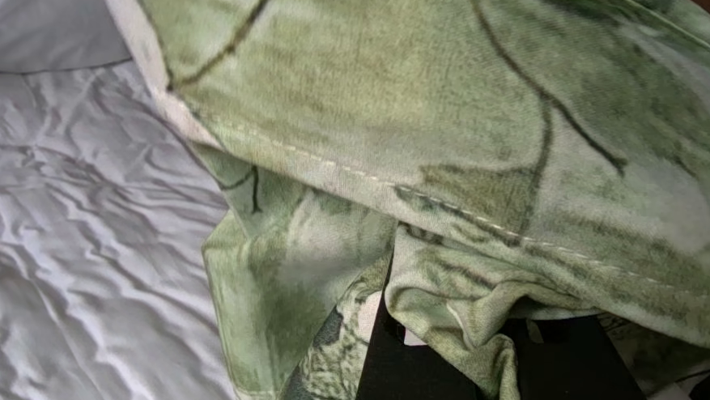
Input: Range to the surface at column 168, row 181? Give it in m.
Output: around 0.715 meters
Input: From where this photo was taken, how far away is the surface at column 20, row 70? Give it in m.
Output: around 0.831 meters
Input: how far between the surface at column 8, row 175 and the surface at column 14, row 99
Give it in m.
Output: around 0.176 meters
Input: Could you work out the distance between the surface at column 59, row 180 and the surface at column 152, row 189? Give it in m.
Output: around 0.102 meters
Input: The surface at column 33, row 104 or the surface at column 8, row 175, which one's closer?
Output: the surface at column 8, row 175
